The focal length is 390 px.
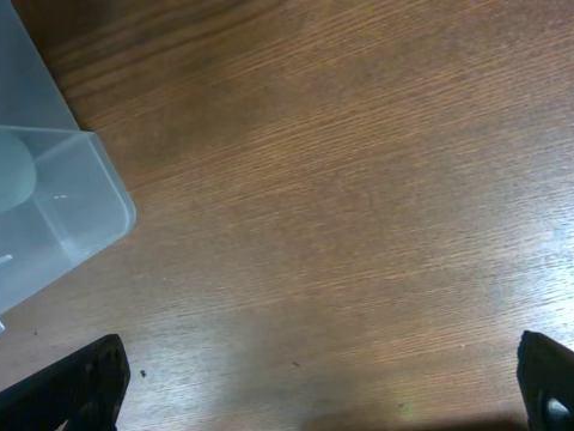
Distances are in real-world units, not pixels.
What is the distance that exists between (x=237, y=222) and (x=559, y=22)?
0.722ft

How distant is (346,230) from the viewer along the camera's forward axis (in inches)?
9.90

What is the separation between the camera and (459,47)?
0.208 m

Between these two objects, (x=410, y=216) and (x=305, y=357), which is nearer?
(x=410, y=216)

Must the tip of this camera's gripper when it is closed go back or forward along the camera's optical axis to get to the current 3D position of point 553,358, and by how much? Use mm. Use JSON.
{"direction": "back", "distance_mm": 18}

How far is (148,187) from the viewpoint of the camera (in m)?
0.279

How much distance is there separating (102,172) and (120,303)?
0.103 metres

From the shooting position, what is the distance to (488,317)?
24.2 centimetres

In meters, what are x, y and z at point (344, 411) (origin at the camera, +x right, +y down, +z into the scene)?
(0.044, 0.146, 0.287)

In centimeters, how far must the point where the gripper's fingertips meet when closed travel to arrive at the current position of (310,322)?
18.6

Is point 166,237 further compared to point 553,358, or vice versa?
point 166,237

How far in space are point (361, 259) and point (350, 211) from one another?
0.033 metres

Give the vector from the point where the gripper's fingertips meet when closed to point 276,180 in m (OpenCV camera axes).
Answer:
(-0.012, -0.057, 0.160)

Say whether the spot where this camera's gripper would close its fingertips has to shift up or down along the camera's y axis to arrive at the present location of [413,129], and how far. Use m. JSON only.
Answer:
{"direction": "up", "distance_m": 0.085}

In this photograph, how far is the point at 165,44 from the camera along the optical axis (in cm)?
25.0

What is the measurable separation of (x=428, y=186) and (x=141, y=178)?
19.4cm

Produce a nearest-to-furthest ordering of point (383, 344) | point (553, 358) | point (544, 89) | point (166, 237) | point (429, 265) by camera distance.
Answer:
point (553, 358), point (544, 89), point (429, 265), point (383, 344), point (166, 237)

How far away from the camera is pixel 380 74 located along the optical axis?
222 millimetres

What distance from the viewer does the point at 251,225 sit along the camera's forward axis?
0.877 feet

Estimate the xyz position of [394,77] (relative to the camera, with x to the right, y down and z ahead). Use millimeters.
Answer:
(62, -80, 221)

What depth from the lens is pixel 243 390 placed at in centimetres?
30.5

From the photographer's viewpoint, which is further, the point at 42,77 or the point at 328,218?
the point at 42,77

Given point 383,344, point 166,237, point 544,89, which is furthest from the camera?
point 166,237

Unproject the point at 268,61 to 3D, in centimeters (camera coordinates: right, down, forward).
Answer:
(-1.1, -9.3, 23.6)

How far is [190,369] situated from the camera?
0.313m

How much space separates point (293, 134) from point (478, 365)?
19.7cm

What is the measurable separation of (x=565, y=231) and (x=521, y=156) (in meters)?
0.053
